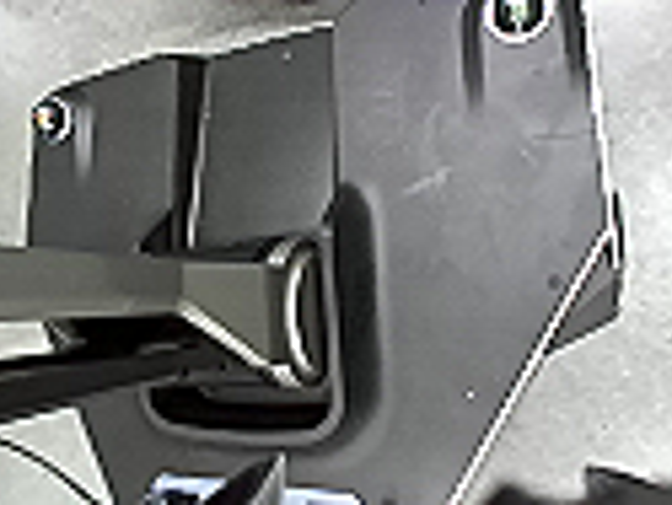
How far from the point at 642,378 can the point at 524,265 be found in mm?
364

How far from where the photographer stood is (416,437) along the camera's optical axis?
0.39 metres

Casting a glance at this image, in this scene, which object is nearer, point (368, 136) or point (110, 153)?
point (368, 136)

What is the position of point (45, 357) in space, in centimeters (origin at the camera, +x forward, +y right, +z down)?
(30.0, -17.1, 6.2)

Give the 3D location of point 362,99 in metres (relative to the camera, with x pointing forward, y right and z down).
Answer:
(0.454, 0.026, -0.144)

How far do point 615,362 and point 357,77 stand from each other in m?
0.49

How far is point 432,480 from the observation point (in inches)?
15.20

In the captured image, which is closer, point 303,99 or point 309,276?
point 309,276

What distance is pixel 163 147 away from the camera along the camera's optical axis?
0.55m

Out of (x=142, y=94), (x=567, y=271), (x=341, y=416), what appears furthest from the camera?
(x=142, y=94)

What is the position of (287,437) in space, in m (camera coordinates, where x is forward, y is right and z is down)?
(0.402, -0.039, 0.153)

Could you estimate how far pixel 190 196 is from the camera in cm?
55.6

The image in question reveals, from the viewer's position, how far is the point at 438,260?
0.40 m

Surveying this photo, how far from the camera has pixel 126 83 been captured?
58.9 centimetres

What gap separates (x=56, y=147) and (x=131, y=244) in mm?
184

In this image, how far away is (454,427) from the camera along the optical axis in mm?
382

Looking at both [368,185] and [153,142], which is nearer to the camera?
[368,185]

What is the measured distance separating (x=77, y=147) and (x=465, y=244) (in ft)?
1.57

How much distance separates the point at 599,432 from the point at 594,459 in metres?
0.04

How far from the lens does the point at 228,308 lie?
0.33 metres

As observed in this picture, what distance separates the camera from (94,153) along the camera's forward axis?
59.6 centimetres

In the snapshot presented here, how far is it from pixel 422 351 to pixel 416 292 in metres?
0.05

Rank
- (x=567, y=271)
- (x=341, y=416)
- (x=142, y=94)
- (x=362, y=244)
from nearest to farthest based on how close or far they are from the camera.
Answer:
(x=567, y=271) < (x=341, y=416) < (x=362, y=244) < (x=142, y=94)
